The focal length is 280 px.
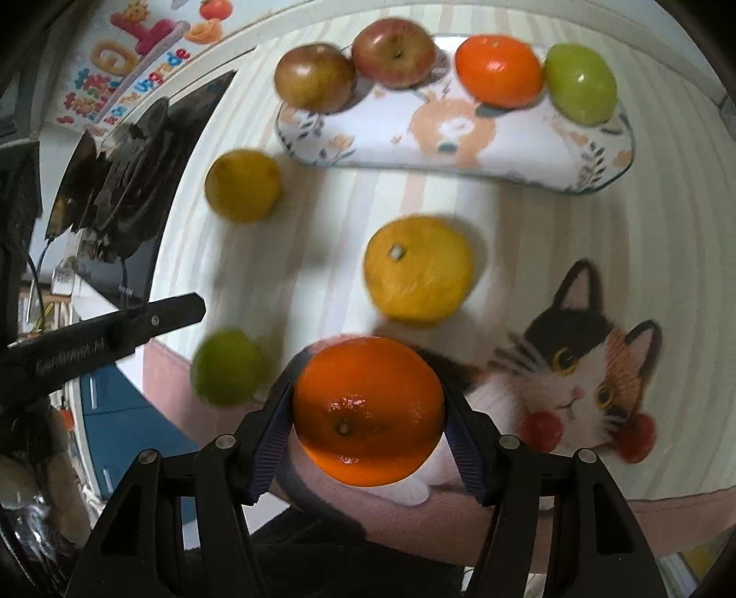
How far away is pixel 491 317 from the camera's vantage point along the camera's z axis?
0.16 metres

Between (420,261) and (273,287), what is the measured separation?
13.4cm

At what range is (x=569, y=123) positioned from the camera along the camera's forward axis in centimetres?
13.1

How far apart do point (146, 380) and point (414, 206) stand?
1.235ft

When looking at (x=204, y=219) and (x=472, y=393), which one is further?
(x=204, y=219)

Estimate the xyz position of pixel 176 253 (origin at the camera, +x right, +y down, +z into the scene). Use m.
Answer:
(-0.218, -0.068, 0.271)

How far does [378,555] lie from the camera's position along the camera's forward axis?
0.16m

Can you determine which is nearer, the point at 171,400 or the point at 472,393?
the point at 472,393

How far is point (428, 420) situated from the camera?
0.299 feet

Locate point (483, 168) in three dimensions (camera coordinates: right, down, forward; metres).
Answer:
(0.071, -0.087, 0.144)

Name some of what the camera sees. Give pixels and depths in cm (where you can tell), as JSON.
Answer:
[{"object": "green fruit", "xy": [579, 83]}, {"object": "patterned tray", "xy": [460, 134], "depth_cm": 16.2}]

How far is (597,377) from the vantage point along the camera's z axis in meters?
0.13

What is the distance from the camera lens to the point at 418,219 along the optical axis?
0.13 meters

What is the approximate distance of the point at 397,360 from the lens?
3.81 inches

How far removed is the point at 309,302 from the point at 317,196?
83mm

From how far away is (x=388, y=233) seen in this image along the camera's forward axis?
0.13 metres

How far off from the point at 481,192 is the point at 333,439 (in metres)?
0.17

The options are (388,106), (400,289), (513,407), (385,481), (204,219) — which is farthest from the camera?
(204,219)
